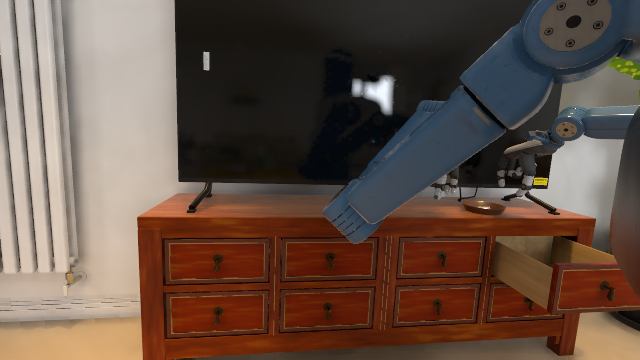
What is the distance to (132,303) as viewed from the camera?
133.1 cm

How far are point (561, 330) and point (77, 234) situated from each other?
196.3 cm

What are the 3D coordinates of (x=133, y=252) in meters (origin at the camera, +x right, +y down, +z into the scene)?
(-0.794, 0.309, 1.311)

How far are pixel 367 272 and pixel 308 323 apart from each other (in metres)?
0.262

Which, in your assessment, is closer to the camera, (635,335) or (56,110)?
(56,110)

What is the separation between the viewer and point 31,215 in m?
1.153

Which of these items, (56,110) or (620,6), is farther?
(56,110)

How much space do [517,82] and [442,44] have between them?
826 mm

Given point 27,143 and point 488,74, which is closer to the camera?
point 488,74

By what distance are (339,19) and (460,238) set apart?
0.868m

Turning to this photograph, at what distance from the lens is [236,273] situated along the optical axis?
977 mm

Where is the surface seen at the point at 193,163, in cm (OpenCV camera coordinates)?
(-43.8, -5.7, 106.7)

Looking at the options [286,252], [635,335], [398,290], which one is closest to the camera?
[286,252]

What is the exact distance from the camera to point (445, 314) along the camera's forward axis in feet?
3.631

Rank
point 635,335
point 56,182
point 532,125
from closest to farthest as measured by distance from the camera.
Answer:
1. point 56,182
2. point 532,125
3. point 635,335

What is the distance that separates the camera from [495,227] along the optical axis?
1076 mm

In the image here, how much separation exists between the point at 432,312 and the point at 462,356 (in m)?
0.258

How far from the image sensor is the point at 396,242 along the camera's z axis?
40.73 inches

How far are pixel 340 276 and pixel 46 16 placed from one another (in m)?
1.341

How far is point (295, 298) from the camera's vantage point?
3.338 feet

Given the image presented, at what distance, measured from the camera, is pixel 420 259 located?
1062 millimetres

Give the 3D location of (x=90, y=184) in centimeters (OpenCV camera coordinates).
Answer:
(-93.1, 1.8, 124.9)

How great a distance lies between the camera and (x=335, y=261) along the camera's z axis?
101.9cm
